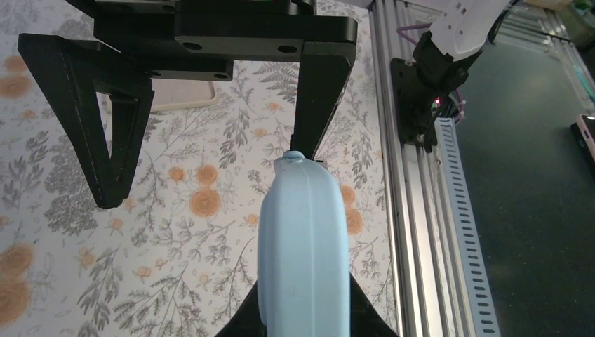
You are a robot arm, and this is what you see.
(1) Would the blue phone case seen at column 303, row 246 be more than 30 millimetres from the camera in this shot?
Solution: yep
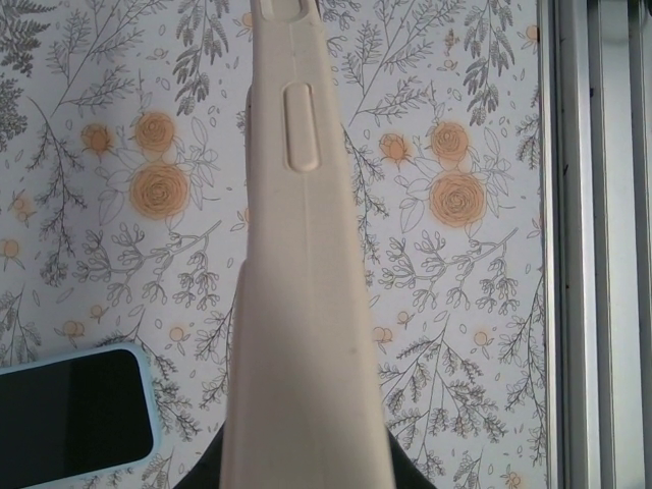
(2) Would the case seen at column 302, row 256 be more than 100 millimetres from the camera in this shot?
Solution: nope
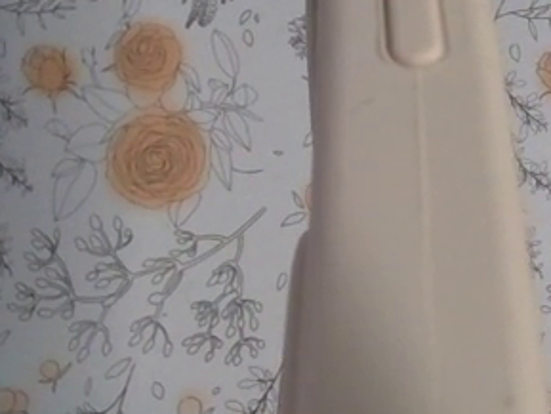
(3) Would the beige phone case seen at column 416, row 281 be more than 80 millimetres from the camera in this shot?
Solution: nope
